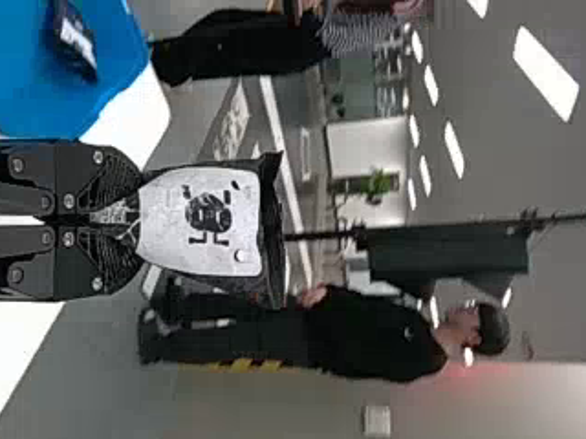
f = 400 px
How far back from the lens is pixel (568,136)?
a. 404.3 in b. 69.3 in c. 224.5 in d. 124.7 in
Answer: d
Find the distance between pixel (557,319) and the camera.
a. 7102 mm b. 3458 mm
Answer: b
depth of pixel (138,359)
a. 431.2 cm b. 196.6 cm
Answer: b
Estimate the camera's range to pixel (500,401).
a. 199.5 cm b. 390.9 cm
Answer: a
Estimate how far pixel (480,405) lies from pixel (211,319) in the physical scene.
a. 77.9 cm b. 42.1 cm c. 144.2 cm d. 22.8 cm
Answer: c
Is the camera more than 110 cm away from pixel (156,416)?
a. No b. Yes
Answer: b
